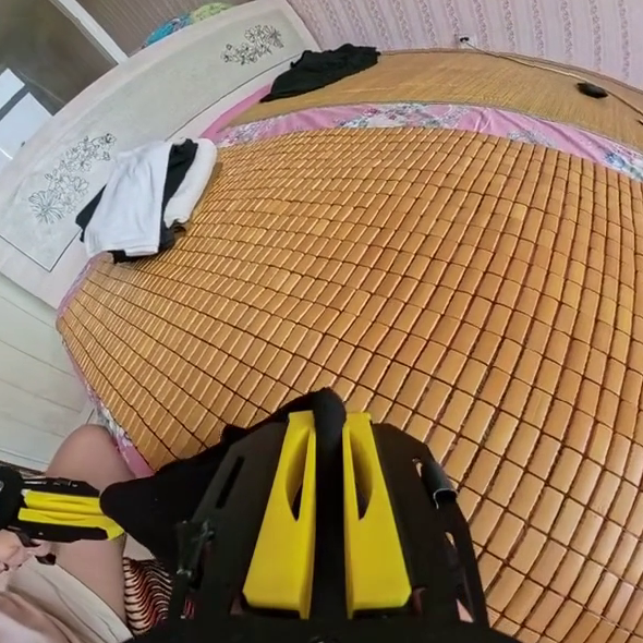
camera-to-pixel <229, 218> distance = 62.8 centimetres
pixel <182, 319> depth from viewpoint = 49.8 centimetres
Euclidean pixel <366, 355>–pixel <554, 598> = 30.3 centimetres
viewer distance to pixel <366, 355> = 33.3 centimetres
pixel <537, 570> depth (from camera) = 15.6 centimetres
